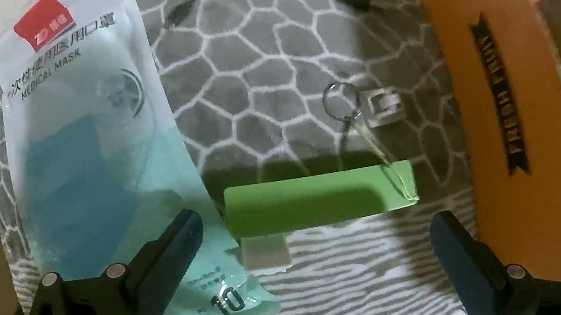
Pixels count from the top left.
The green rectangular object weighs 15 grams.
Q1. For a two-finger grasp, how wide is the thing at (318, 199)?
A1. Looks like 2.3 cm.

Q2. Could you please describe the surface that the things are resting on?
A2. They are resting on grey and white patterned fabric.

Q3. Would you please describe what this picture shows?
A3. Two dark gripper fingers are open near a green rectangular object with a cord and ring, with a medical mask packet on the left and an orange box labelled "FRESH FRUIT" on the right.

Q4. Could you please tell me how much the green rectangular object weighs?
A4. 15 grams

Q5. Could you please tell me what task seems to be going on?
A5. The gripper seems to be positioned to pick up an item from the patterned fabric.

